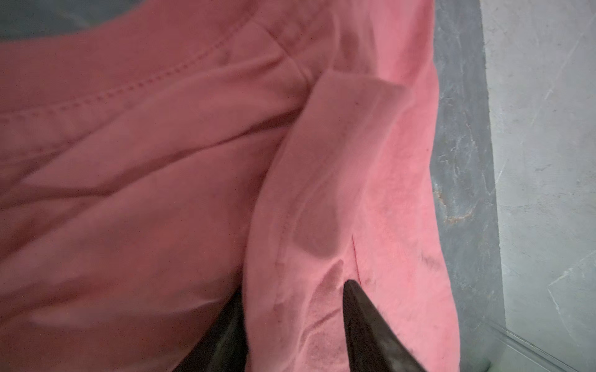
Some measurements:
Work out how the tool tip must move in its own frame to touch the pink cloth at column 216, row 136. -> left by 29 mm, up by 66 mm, forward by 14 mm
